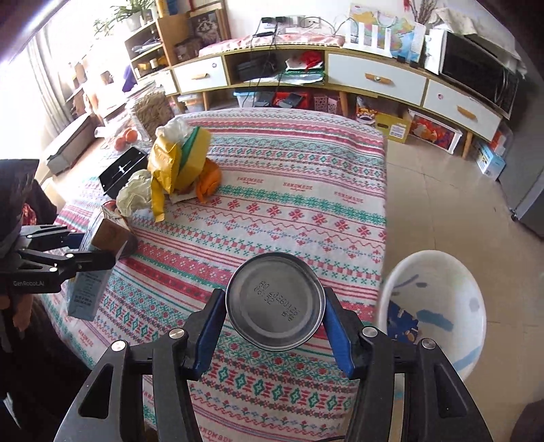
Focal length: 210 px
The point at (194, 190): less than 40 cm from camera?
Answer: Yes.
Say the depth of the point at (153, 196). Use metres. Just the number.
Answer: 0.254
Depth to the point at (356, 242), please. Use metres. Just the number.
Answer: 0.231
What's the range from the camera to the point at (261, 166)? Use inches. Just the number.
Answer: 12.2
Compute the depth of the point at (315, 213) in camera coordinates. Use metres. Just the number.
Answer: 0.250
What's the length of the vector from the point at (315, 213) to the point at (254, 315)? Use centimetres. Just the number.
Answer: 17.4
